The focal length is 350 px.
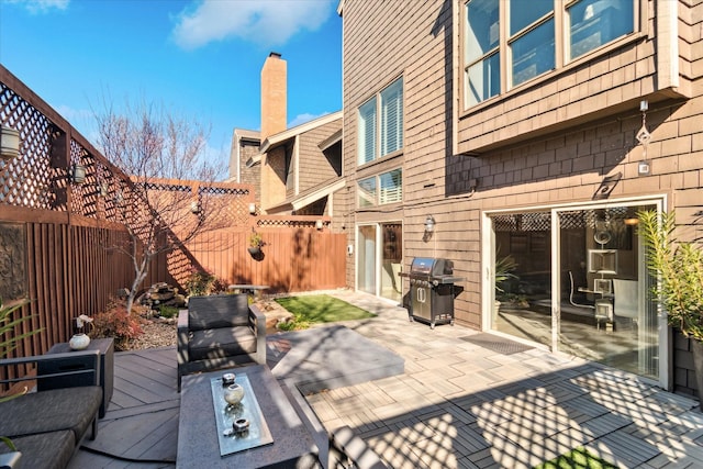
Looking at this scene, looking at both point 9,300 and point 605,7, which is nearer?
point 9,300

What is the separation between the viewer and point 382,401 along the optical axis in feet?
11.3

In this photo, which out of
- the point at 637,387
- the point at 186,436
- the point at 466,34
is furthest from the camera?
the point at 466,34

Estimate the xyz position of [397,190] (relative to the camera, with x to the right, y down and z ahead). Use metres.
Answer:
(1.07, -1.04, 8.29)

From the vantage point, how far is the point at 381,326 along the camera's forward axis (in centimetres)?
628

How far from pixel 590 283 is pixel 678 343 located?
112cm

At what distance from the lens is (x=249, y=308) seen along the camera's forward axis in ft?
15.0

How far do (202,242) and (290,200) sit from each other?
3148 mm

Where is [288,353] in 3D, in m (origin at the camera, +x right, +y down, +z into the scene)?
(-0.82, 1.55, 4.59)

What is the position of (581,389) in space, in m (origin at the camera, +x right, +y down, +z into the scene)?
(2.40, 1.61, 3.66)

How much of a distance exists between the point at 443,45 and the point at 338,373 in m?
6.07

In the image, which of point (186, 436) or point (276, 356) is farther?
point (276, 356)

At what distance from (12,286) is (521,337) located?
20.0ft

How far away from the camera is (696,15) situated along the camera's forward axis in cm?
341

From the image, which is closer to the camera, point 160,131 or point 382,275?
point 160,131

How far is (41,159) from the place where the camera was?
391 centimetres

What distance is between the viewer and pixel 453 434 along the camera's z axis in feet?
9.36

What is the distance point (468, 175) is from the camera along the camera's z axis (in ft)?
20.0

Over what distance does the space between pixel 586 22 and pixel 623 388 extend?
4.04m

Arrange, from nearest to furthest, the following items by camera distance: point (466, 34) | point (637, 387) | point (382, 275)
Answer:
point (637, 387) → point (466, 34) → point (382, 275)

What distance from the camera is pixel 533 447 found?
2.68m

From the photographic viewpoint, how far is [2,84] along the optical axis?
120 inches

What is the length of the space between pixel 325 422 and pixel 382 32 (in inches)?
347
